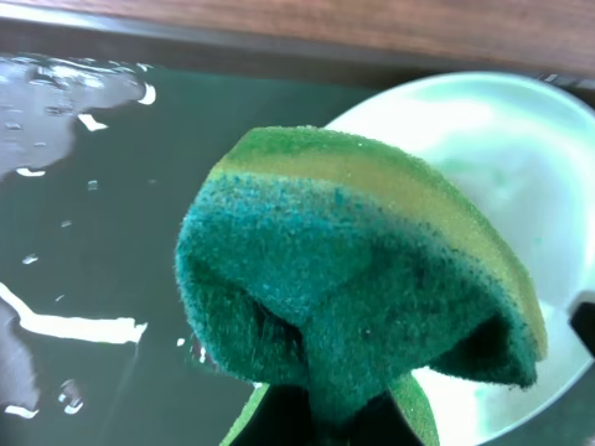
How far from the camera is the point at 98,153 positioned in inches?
6.35

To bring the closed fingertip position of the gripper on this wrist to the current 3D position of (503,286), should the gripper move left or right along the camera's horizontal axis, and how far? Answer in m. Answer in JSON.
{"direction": "right", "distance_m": 0.025}

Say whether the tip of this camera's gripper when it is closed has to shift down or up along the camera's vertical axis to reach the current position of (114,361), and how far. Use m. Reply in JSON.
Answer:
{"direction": "down", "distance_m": 0.030}

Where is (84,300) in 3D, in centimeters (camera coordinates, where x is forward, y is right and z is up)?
(18.2, -9.2, -3.4)

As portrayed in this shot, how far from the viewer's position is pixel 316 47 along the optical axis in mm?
154

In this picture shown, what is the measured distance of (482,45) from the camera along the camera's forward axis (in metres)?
0.160

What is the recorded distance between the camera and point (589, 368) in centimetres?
22.2

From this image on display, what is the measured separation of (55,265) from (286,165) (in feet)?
0.500

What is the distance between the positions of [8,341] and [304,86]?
0.553 ft

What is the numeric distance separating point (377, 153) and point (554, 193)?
0.512 feet

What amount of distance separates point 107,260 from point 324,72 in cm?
11.9

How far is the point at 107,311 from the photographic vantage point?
0.184m

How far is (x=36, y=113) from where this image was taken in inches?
6.10

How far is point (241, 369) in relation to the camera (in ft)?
0.240

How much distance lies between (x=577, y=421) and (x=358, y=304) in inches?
10.33

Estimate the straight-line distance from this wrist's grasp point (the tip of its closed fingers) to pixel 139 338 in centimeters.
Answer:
12.5

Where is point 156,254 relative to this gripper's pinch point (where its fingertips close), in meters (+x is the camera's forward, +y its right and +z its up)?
(0.083, -0.067, 0.020)

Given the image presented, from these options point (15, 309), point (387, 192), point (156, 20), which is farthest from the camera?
point (15, 309)

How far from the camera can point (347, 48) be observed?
0.509ft

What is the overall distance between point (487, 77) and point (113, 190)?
15.6 centimetres

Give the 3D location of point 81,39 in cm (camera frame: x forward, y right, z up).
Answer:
(14.3, -7.3, 6.3)

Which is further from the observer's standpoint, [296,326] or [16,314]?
[16,314]

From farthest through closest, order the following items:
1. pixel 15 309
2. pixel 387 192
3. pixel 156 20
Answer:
pixel 15 309 → pixel 156 20 → pixel 387 192

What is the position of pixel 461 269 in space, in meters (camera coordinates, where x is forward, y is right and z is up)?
(0.059, 0.025, -0.007)

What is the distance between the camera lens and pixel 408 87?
15.6 cm

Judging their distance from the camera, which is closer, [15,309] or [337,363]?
[337,363]

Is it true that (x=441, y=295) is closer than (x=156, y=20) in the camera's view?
Yes
